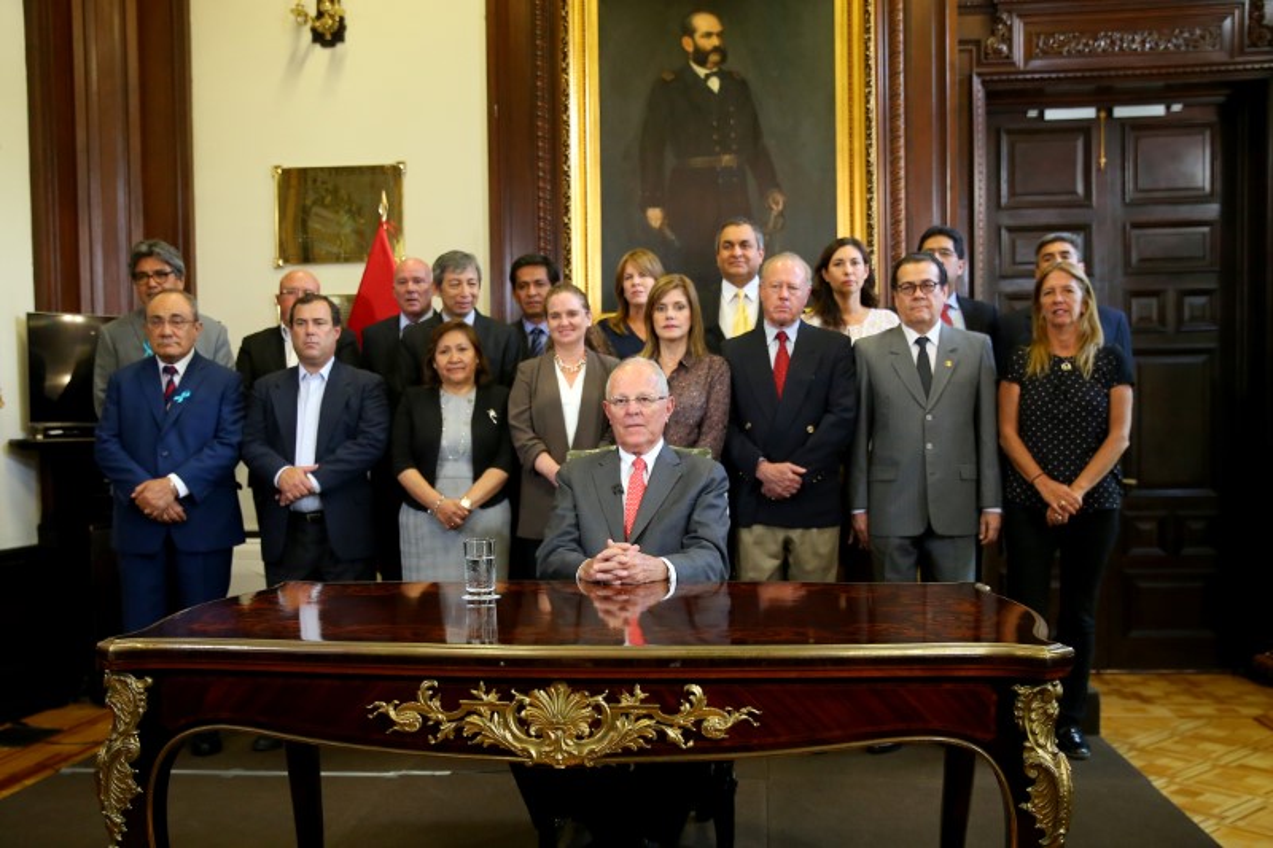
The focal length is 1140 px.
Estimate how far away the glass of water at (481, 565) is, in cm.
263.3
